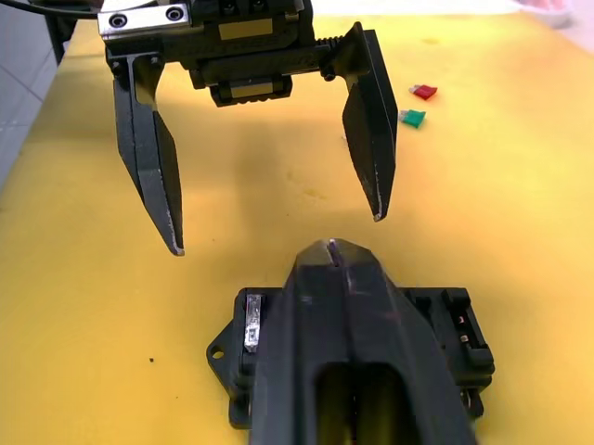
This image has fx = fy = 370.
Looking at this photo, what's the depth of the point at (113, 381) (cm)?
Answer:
That's 13.2 cm.
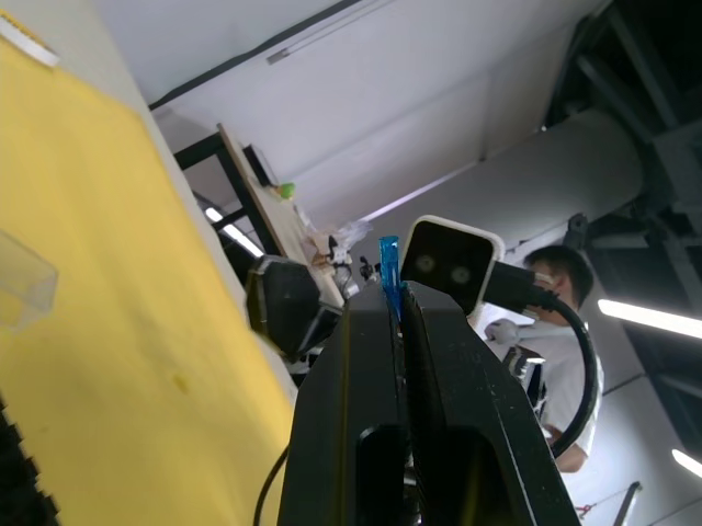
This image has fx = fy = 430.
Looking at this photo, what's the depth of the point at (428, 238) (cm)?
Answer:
That's 22.7 cm.
